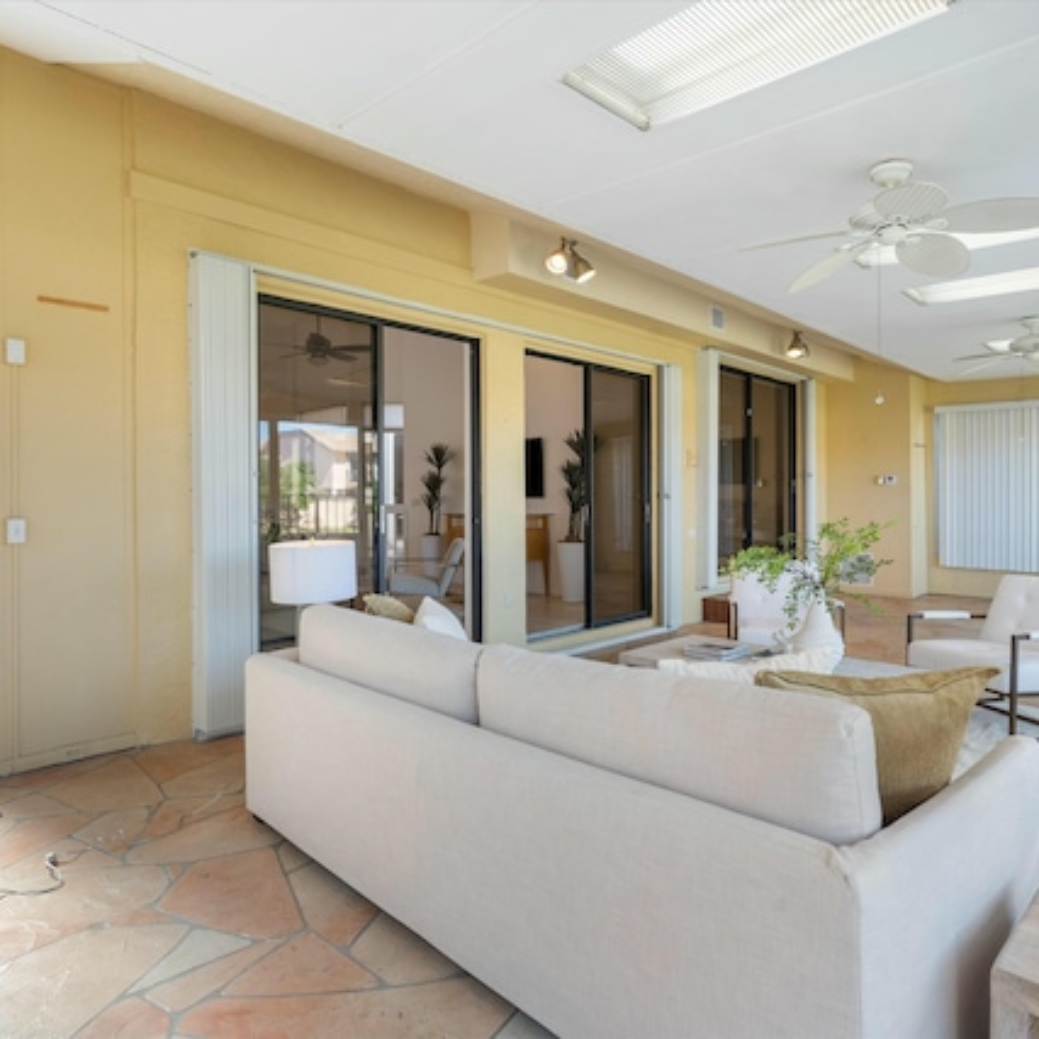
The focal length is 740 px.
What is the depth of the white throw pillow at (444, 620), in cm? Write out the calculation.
Edges: (414, 616), (469, 639)
Physical size ≈ 25.5 cm
Size in pixels = √((469 − 414)² + (639 − 616)²) = 60 px
Depth = focal length × physical size / size in pixels = 740 × 25.5 / 60 = 314.5 cm
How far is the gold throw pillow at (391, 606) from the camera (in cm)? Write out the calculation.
Edges: (361, 600), (415, 613)
Physical size ≈ 23.8 cm
Size in pixels = √((415 − 361)² + (613 − 600)²) = 56 px
Depth = focal length × physical size / size in pixels = 740 × 23.8 / 56 = 314.5 cm
